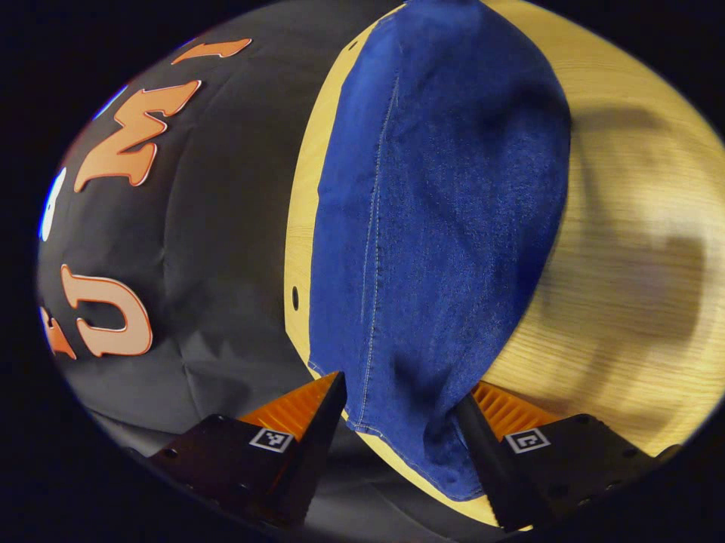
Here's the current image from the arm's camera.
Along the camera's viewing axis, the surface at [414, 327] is 165 mm out.
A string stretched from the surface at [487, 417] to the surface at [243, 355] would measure 746 mm.
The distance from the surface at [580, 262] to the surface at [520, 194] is 46 mm.
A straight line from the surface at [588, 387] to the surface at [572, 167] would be 120 mm long.
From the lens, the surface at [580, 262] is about 74 mm away.
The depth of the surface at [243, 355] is 652 mm.
